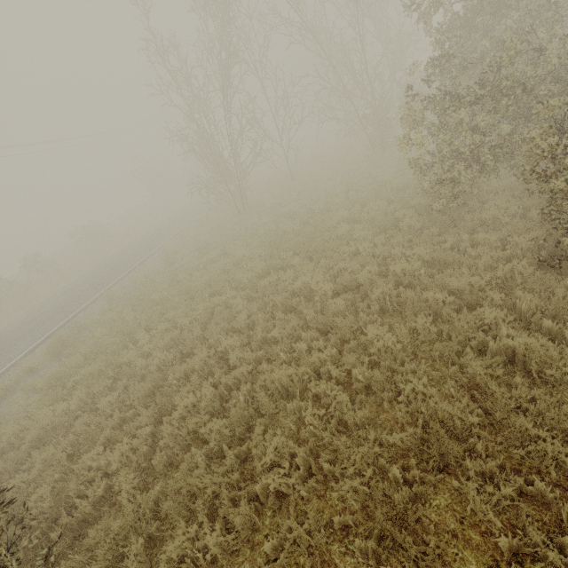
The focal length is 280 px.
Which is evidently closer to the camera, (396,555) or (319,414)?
(396,555)

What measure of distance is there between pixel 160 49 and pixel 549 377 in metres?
19.9

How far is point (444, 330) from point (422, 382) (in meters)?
1.21

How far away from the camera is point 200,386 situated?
6254 mm

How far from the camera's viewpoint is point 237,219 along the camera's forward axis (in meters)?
17.7

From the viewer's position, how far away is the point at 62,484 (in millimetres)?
4977

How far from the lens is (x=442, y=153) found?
7918mm

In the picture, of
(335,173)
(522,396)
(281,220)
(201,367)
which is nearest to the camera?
(522,396)

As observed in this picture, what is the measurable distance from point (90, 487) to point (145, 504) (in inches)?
60.3

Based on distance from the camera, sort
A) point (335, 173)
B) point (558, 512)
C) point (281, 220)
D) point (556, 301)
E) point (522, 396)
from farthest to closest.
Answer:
point (335, 173) → point (281, 220) → point (556, 301) → point (522, 396) → point (558, 512)

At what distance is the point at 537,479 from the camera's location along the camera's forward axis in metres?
3.09

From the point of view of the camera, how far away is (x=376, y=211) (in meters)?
10.1

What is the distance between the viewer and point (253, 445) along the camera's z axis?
4492mm

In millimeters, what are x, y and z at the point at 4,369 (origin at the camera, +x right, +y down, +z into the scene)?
(-11164, 3426, 11359)

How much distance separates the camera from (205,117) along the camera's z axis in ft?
54.7

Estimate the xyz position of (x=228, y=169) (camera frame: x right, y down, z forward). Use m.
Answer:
(-3.29, -6.81, 16.83)

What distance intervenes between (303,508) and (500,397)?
3034mm

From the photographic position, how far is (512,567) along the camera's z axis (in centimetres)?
272

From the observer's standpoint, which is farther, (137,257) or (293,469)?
(137,257)

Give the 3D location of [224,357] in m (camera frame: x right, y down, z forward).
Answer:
(-1.48, 1.81, 7.02)

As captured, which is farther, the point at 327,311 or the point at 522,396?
the point at 327,311

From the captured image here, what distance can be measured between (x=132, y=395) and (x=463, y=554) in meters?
6.97
